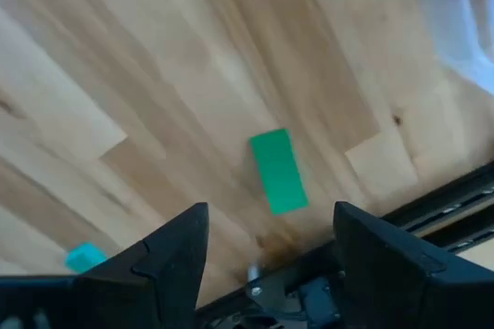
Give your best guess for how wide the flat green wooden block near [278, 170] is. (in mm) 31 mm or so.
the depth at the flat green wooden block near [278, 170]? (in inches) I'd estimate 10.1 in.
